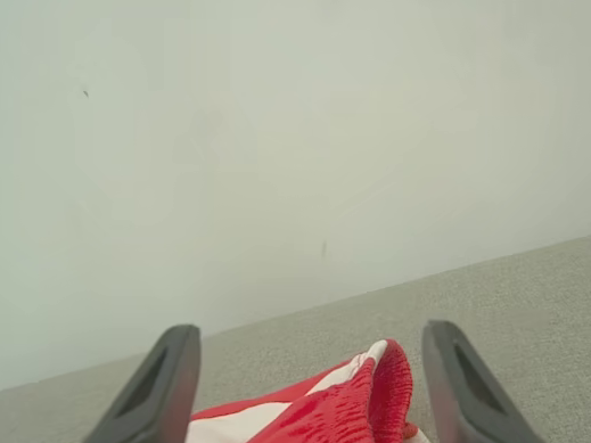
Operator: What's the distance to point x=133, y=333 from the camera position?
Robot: As far as I can tell, point x=133, y=333 is 28.4 in from the camera.
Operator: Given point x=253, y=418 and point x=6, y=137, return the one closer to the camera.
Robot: Of the two, point x=253, y=418 and point x=6, y=137, the one nearest the camera is point x=253, y=418.
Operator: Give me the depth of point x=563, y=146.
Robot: Point x=563, y=146 has a depth from the camera of 22.3 in.
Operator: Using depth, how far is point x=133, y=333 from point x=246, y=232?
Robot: The 3D distance between point x=133, y=333 and point x=246, y=232 comes to 8.4 in.
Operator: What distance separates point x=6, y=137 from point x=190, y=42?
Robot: The distance separating point x=6, y=137 and point x=190, y=42 is roughly 9.8 in.
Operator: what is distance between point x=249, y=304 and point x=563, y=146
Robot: In the real scene, point x=249, y=304 and point x=563, y=146 are separated by 15.3 in, point to point.
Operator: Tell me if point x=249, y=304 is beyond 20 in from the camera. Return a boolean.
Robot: true
